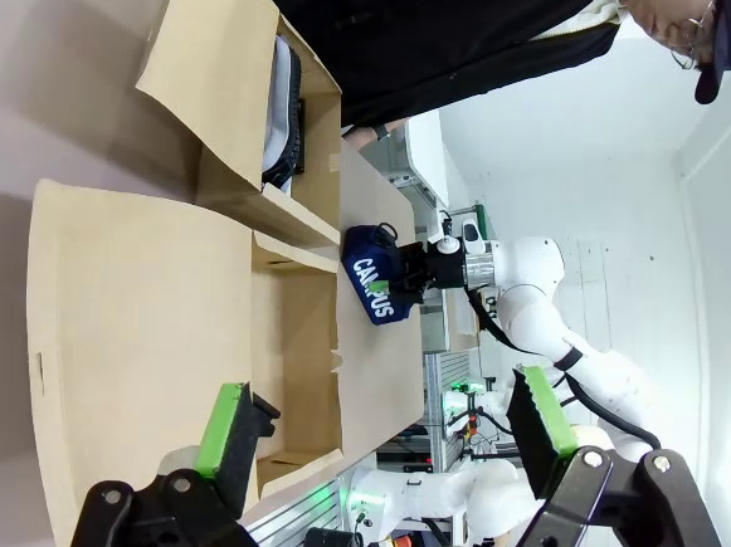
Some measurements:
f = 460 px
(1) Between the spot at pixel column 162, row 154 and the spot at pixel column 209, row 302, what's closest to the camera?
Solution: spot at pixel column 209, row 302
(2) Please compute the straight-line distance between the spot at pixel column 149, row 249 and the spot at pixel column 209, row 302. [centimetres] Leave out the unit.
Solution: 6.9
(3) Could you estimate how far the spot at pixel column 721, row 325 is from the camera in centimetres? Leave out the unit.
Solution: 266.1
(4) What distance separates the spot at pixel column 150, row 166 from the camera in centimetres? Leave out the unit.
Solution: 39.7
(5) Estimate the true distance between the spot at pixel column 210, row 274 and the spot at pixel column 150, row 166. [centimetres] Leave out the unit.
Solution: 14.4
